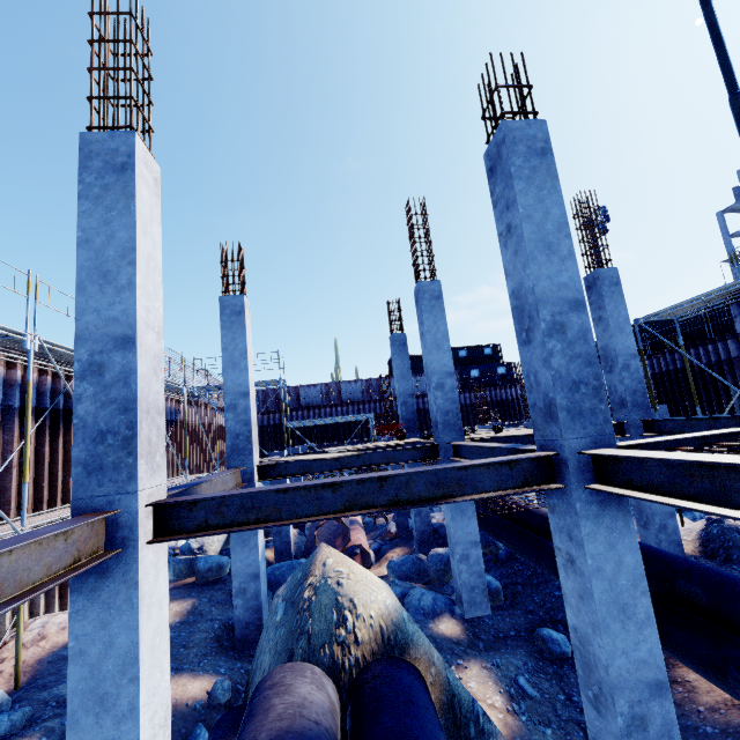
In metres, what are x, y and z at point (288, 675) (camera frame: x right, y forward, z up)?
(-0.83, 3.79, -3.13)

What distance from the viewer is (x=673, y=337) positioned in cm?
2289

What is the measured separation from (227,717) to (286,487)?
3016 millimetres

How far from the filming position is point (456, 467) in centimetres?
401

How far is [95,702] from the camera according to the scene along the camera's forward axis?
3.26m

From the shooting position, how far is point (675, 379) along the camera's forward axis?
2169 centimetres

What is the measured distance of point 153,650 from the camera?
11.8 ft

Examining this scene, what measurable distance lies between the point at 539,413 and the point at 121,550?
4.64 meters

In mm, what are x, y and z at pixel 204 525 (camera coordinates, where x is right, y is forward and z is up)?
(-1722, 3840, -1614)

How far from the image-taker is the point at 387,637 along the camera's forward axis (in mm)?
4746

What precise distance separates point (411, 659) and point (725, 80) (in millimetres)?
17388

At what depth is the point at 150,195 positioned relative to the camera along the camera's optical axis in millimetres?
4484

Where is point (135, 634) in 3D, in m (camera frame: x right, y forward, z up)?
(-2.14, 3.38, -2.41)

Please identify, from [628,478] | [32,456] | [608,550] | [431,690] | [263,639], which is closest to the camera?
[628,478]

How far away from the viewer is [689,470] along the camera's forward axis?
9.51ft

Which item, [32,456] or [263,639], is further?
[32,456]

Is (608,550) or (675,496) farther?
(608,550)

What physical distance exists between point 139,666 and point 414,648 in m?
3.08

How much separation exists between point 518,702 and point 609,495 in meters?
5.12

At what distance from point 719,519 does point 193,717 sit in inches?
494

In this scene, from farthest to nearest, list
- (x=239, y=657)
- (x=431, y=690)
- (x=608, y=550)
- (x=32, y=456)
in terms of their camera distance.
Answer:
(x=32, y=456), (x=239, y=657), (x=431, y=690), (x=608, y=550)

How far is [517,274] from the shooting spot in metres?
4.66
